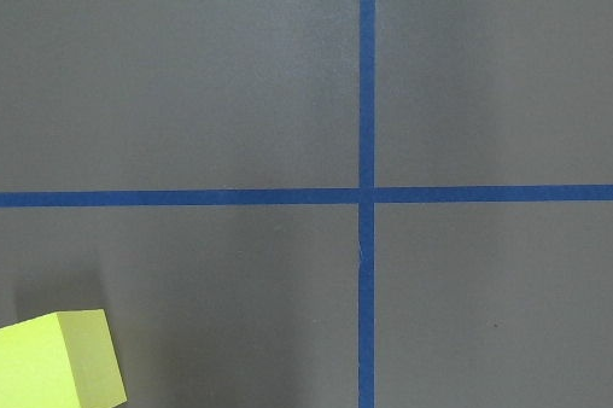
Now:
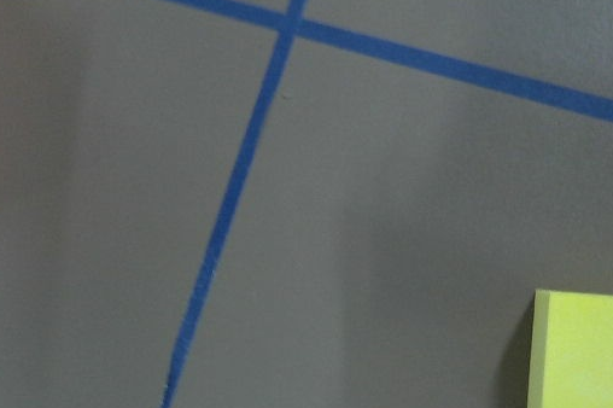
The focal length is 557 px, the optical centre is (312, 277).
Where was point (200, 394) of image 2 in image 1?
out of view
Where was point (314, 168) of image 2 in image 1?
out of view
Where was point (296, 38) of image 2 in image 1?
out of view
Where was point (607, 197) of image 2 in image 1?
[42, 254]
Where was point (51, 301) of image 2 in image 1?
out of view
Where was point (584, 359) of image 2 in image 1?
out of view
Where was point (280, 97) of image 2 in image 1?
out of view
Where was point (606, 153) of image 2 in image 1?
[31, 226]
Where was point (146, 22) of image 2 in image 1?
out of view
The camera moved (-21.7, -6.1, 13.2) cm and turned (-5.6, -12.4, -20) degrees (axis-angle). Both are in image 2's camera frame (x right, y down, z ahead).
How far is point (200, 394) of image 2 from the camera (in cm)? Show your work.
In image 1: out of view, so can't triangulate
Estimated depth ≈ 32.6 cm
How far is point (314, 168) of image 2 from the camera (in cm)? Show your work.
In image 1: out of view, so can't triangulate
Estimated depth ≈ 30.6 cm
